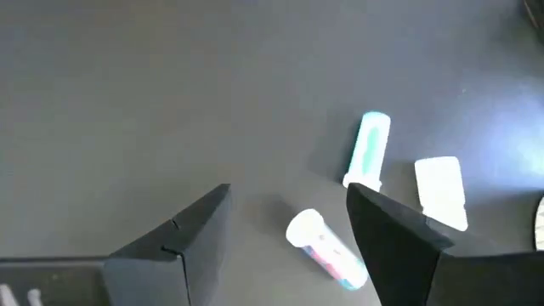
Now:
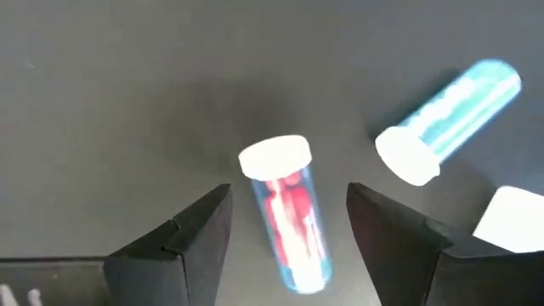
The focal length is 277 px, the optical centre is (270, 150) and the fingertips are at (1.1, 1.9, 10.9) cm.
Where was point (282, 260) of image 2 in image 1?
[338, 277]
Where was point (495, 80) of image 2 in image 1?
[378, 119]
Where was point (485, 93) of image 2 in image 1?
[377, 126]
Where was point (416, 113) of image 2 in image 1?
[352, 155]
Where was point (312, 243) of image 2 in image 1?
[348, 257]
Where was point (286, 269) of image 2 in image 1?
[343, 280]
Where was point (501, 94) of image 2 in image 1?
[385, 125]
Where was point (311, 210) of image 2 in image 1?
[337, 241]
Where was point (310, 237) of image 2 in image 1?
[345, 255]
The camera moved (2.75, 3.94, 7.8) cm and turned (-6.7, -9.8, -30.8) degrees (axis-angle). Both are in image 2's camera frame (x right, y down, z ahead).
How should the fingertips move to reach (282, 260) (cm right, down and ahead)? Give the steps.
Same point in image 1: (338, 277)
Lens distortion: small
With the camera's turn undone = (338, 277) rotated by (6.7, 9.8, 30.8) degrees = (317, 273)
Parallax in x = 317 - 282 = 35 px
Pixels from centre = 317 - 270 = 47 px
Depth = (focal length · move right - pixels from centre · move ahead) / parallax = (277 · 2.75 - 47 · 7.8) / 35 = (761.75 - 366.6) / 35 = 395.15 / 35 = 11.3 cm
Right of the camera = (x - centre x) · depth / focal length = (282 - 270) · 11.3 / 277 = 0.5 cm
Down from the camera = (y - centre y) · depth / focal length = (260 - 150) · 11.3 / 277 = 4.5 cm
From the fingertips = (right, down, depth) - fingertips = (0.5, 4.5, 11.3) - (1.1, 1.9, 10.9) = (-0.6, 2.6, 0.4) cm
Between the fingers? no
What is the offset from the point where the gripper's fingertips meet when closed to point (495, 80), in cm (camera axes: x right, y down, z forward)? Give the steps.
Same point in image 1: (378, 119)
Lens distortion: small
With the camera's turn undone = (378, 119) rotated by (6.7, 9.8, 30.8) degrees = (446, 162)
Parallax in y = 162 - 80 = 82 px
Pixels from centre = 162 - 150 = 12 px
Depth = (focal length · move down - pixels from centre · move ahead) / parallax = (277 · 3.94 - 12 · 7.8) / 82 = (1091.38 - 93.6) / 82 = 997.78 / 82 = 12.2 cm
Right of the camera ≈ 10.1 cm
Down from the camera ≈ -3.1 cm
From the fingertips = (right, down, depth) - fingertips = (10.1, -3.1, 12.2) - (1.1, 1.9, 10.9) = (9.0, -5.0, 1.3) cm
Between the fingers? no
